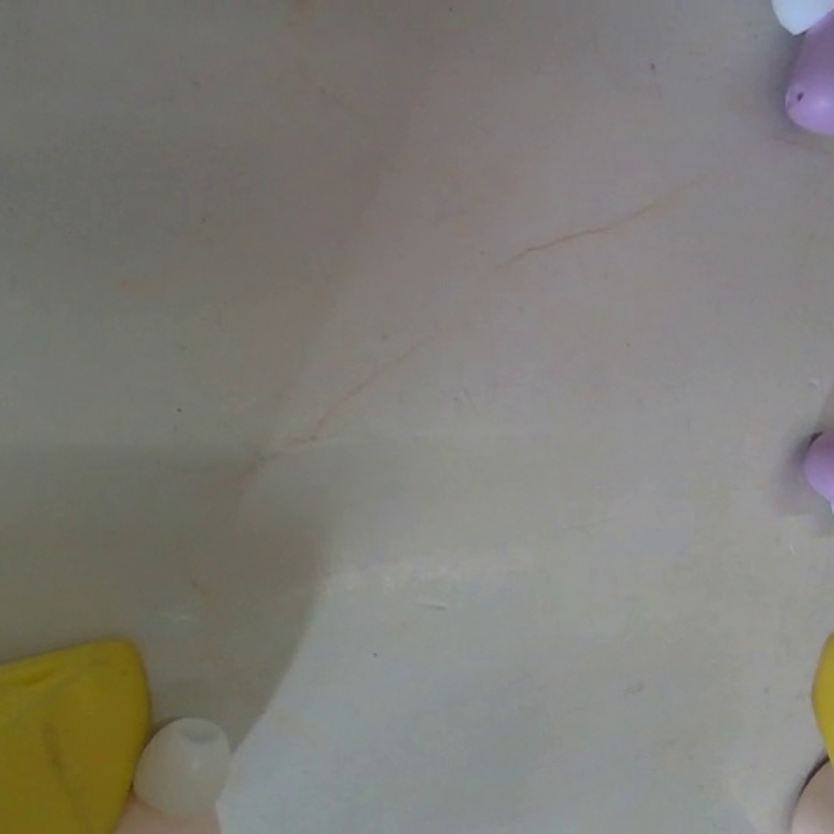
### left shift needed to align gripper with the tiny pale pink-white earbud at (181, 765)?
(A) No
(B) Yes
(B) Yes

